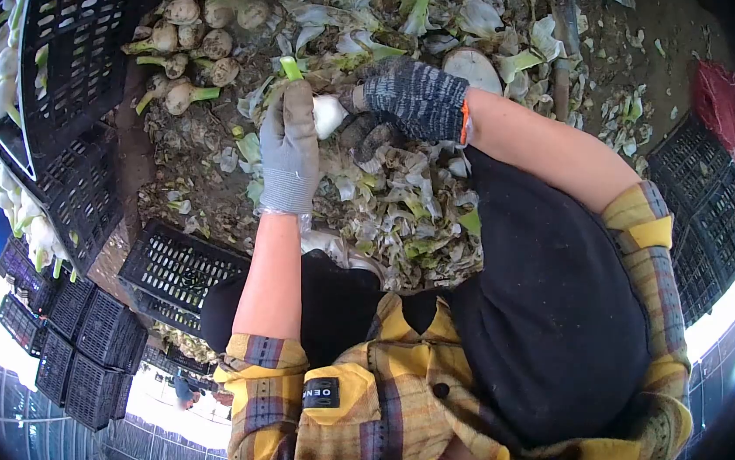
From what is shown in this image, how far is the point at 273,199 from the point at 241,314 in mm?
129

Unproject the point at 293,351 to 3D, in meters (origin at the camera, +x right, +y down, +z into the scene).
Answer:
(-0.076, 0.130, 0.257)

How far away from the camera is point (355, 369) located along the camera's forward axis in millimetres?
207

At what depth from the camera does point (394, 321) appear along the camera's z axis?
369 millimetres

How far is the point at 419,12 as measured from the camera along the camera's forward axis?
272 millimetres

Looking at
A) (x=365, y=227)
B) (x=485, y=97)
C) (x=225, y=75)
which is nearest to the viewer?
(x=485, y=97)

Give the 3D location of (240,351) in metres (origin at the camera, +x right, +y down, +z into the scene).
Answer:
(-0.128, 0.127, 0.235)

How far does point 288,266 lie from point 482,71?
363 millimetres

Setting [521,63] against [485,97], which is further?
[521,63]

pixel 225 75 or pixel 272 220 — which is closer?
pixel 272 220

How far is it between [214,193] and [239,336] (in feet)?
1.51

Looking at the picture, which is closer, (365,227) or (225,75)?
(225,75)

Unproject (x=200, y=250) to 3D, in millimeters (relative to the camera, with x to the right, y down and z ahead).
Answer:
(-486, 67, 679)

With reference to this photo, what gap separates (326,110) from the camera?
0.741ft

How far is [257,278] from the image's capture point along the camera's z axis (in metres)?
0.25

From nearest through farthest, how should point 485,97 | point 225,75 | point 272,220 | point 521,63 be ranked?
point 485,97 < point 272,220 < point 521,63 < point 225,75

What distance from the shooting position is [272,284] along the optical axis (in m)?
0.25

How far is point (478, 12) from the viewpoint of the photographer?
26.6 centimetres

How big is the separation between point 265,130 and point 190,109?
14.26 inches

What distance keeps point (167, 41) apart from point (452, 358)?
21.49 inches

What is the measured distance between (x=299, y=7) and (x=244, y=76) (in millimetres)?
155

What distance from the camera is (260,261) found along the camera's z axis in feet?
0.81

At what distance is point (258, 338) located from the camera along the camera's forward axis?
9.47 inches
